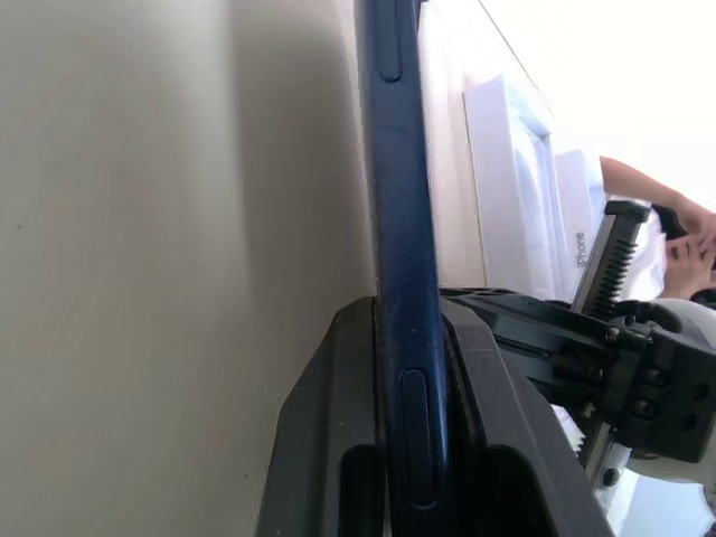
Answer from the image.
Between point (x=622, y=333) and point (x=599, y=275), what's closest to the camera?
point (x=622, y=333)
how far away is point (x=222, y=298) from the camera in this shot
~0.102m
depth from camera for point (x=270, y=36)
~0.130m
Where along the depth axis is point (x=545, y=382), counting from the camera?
~0.140m
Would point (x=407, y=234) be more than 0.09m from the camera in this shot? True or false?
false
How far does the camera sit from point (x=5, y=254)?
~0.074m
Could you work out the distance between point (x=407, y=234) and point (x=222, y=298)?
~0.055m
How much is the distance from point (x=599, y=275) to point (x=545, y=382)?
~0.051m
